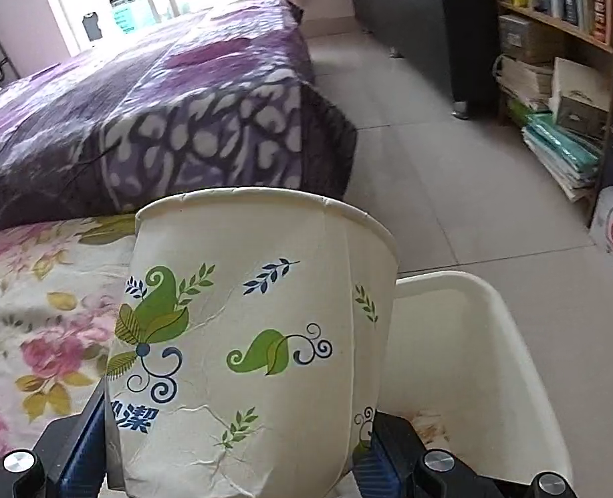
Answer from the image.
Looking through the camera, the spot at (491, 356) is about 30.9 cm away.
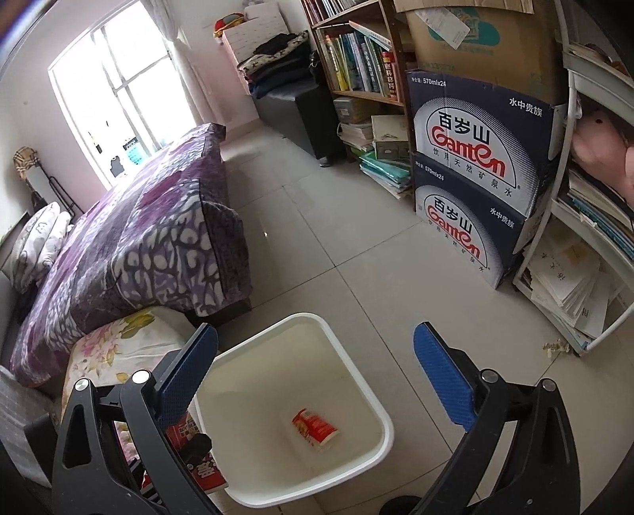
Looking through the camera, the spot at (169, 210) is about 49.9 cm away.
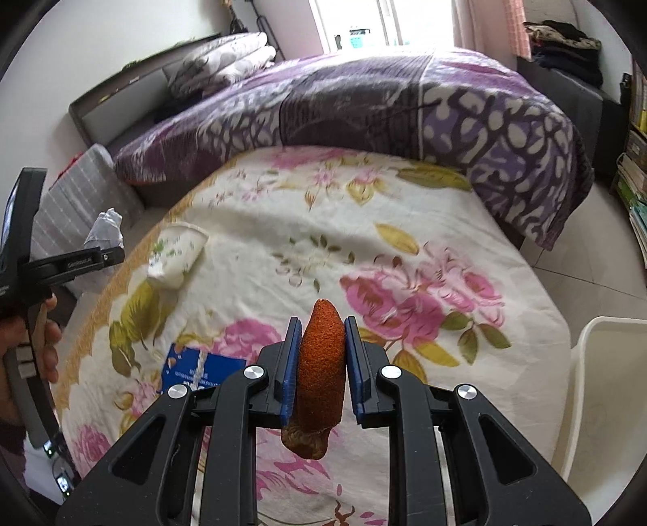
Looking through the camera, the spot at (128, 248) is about 92.8 cm away.
